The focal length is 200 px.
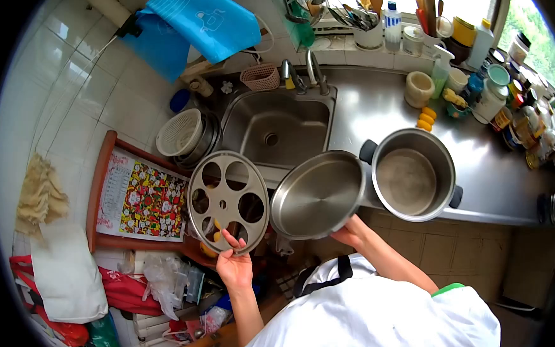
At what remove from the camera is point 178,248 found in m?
0.884

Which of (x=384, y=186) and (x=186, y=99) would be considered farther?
(x=186, y=99)

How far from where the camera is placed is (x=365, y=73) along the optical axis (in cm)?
74.1

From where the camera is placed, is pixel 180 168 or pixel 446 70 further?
pixel 180 168

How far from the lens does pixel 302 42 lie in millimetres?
677

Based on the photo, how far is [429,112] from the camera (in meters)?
0.521

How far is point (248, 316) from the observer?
337 millimetres

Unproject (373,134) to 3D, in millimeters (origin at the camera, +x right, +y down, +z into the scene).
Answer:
(614, -252, 1131)

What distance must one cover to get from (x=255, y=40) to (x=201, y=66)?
0.285m

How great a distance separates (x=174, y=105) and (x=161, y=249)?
28.85 inches

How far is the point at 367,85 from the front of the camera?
0.823 meters

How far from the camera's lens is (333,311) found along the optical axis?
8.00 inches

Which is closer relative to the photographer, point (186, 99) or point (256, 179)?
point (256, 179)

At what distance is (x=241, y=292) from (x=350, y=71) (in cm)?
94.7

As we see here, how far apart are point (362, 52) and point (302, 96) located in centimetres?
32.8

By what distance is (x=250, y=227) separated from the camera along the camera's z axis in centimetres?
40.9

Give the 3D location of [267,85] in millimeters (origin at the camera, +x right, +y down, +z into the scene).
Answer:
(-49, -398, 822)

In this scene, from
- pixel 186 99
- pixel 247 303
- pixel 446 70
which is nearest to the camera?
pixel 247 303

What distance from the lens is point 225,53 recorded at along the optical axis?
0.415m

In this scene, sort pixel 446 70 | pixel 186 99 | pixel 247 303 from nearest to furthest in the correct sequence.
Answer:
pixel 247 303 → pixel 446 70 → pixel 186 99

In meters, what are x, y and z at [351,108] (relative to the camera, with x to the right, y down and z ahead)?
(0.438, -0.388, 1.052)

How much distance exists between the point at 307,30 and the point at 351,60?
0.216 meters

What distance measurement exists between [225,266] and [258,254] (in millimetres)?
849
